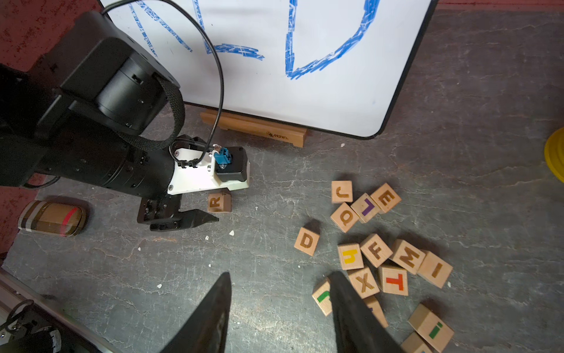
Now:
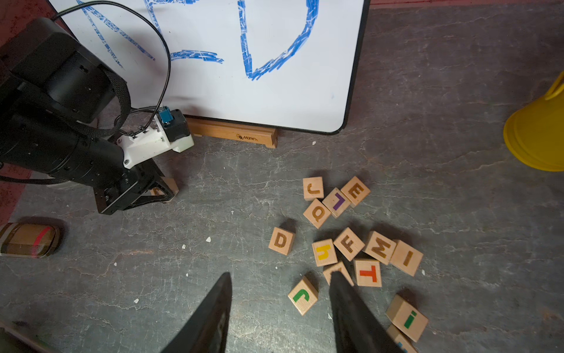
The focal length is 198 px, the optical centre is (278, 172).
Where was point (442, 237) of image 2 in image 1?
[471, 251]
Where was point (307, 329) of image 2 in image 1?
[328, 328]
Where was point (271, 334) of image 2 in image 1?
[292, 330]
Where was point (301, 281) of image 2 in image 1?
[326, 283]
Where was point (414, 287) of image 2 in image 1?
[439, 298]
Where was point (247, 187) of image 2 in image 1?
[272, 184]
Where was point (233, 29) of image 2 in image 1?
[280, 27]
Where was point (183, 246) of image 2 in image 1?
[206, 237]
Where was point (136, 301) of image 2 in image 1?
[159, 286]
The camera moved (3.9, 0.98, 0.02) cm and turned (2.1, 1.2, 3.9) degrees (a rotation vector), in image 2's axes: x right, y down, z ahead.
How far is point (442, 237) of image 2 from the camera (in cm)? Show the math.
Match in image 1: (471, 251)
Lens distortion: small
Without the rotation = (471, 251) rotated by (-2.1, -1.2, -3.9) degrees = (471, 245)
Parallax in x = 471 − 442 = 29 px
Pixels from centre = 471 − 278 = 193 px
Depth = (focal length × move right − pixels from centre × move ahead) ÷ parallax = (198 × 3.9 − 193 × 0.02) ÷ 29 = (772.2 − 3.86) ÷ 29 = 768.34 ÷ 29 = 26.5 cm
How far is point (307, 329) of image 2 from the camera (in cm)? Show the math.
Match in image 1: (328, 328)
Lens distortion: small, but non-square pixels can throw off triangulation
Estimated depth ≈ 27.9 cm
